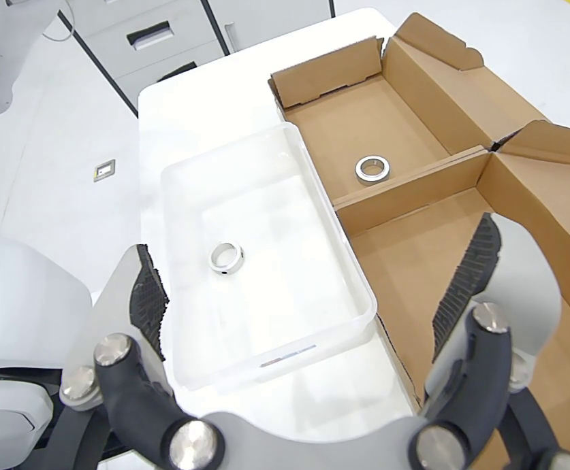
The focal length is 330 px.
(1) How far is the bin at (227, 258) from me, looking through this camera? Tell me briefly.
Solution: Around 47.5 cm.
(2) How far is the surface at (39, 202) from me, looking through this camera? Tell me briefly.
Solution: Around 178.1 cm.
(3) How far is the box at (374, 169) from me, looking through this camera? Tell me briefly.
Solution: Around 48.5 cm.
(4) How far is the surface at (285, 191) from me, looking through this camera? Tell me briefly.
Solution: Around 51.4 cm.
